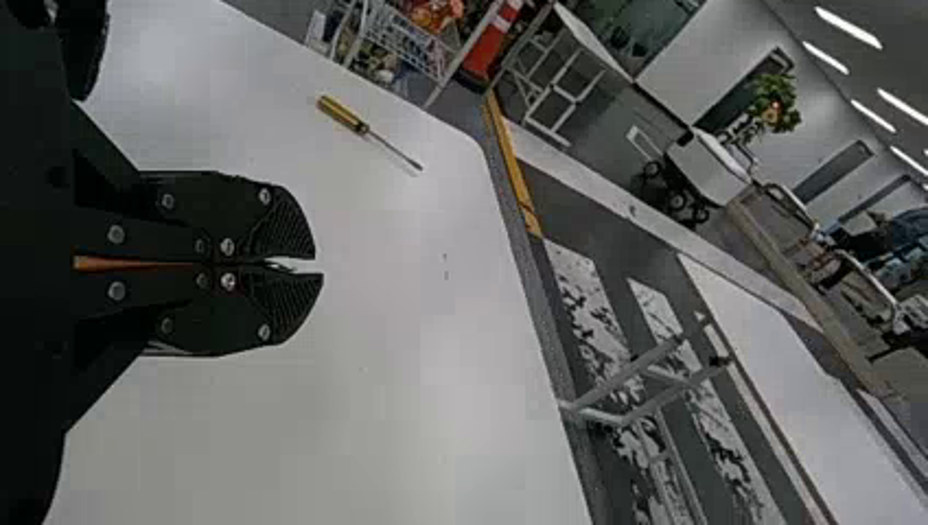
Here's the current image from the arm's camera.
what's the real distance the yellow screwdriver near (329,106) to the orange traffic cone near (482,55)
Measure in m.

It comes to 2.923 m.

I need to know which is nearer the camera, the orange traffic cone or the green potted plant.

That would be the orange traffic cone.

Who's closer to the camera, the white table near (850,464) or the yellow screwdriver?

The closer one is the yellow screwdriver.

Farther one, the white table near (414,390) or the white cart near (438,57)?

The white cart is further.

